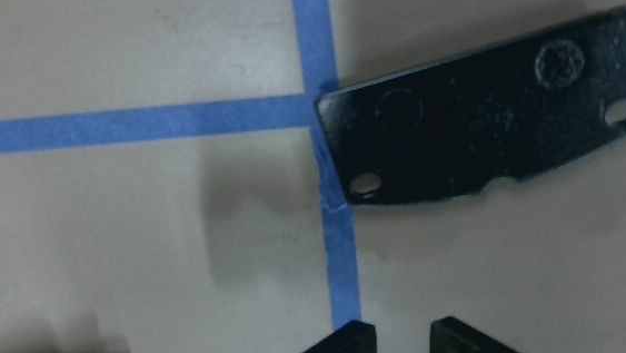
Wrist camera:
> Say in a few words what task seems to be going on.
Picking up or positioning a black part
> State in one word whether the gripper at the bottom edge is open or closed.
Open
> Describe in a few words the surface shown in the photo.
Pale surface marked with blue tape
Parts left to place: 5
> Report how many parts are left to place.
There are 5 parts left to place.
> Should you shift left or right to be lined up with the flat black plate @ (489, 114)?
right
